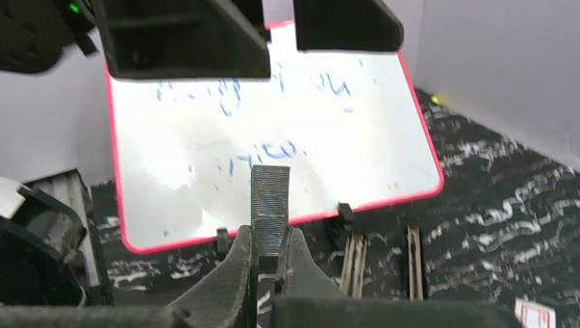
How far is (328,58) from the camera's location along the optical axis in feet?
2.002

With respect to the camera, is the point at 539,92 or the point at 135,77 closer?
the point at 135,77

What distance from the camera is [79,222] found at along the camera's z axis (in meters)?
0.434

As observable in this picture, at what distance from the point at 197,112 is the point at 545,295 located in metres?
0.480

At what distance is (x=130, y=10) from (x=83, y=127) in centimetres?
58.0

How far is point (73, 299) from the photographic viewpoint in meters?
0.440

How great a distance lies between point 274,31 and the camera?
61.9 cm

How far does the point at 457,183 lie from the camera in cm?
64.8

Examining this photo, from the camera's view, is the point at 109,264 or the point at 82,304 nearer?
the point at 82,304

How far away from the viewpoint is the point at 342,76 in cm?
60.0

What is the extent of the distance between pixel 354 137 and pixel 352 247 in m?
0.154

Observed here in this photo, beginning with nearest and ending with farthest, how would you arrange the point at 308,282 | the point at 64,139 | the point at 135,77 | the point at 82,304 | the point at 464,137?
the point at 308,282
the point at 135,77
the point at 82,304
the point at 64,139
the point at 464,137

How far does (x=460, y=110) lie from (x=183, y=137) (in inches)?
23.38

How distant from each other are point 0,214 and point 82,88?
1.146 ft

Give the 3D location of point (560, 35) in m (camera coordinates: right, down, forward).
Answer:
(0.427, -0.203, 0.659)

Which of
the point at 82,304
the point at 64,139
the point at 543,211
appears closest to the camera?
the point at 82,304

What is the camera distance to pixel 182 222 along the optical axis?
51.1cm

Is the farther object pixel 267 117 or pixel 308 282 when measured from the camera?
pixel 267 117

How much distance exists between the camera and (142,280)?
1.665 feet

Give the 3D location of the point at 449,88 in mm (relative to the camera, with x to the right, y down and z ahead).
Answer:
(339, -160, 887)

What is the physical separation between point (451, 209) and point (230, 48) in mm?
513

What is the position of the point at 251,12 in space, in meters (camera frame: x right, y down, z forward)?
(-0.023, -0.090, 0.254)

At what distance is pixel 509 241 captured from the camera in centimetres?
53.2
